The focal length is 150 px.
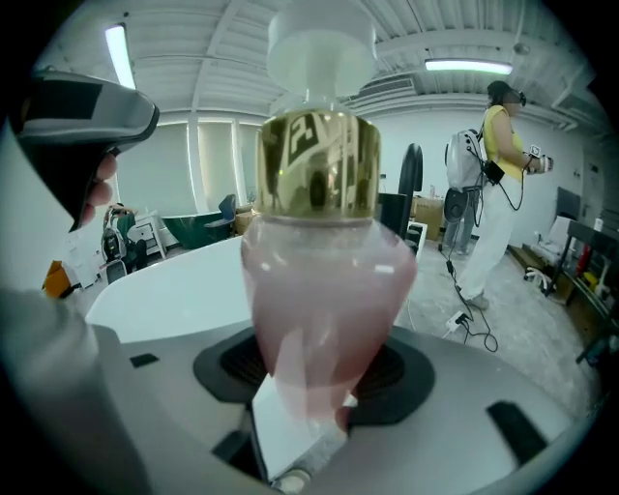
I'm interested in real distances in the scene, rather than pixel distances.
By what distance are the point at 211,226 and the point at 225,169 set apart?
1878mm

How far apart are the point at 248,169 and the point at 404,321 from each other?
4153mm

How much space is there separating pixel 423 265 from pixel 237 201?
12.862 ft

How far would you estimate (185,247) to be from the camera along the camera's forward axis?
2.297 meters

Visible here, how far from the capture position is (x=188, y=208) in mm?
2593

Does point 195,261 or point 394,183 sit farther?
point 394,183

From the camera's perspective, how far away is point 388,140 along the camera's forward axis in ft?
8.852

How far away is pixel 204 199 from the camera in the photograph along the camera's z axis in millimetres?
2715

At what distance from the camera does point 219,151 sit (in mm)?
2660

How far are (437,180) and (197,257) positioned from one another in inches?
149.92

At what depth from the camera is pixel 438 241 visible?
207.2 cm

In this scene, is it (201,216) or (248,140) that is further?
(248,140)

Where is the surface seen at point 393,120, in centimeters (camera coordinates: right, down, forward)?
(182.1, -286.1, 241.4)

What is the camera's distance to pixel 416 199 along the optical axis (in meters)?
2.069

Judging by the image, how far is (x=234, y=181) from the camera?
3146 millimetres

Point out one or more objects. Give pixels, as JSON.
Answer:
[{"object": "bottle", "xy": [325, 250]}]

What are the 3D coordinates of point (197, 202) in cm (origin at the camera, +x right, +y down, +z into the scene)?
(-250.3, -98.2, 264.9)

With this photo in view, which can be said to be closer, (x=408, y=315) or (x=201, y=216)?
(x=408, y=315)
